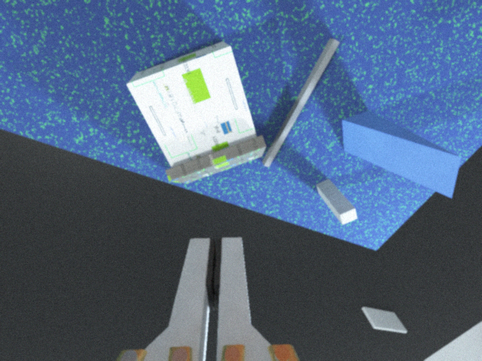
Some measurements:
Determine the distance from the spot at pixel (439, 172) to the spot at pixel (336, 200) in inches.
5.6
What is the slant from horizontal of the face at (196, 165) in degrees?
36
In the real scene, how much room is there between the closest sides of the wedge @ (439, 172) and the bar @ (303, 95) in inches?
3.0
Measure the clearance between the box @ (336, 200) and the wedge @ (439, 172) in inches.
2.2
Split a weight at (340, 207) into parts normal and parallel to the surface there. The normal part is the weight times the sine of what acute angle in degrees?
0
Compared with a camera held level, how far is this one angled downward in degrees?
56
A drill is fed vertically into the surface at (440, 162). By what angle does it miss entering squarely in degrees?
75
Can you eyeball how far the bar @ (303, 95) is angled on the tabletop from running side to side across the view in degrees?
64
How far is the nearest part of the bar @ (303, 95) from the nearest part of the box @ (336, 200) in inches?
4.1
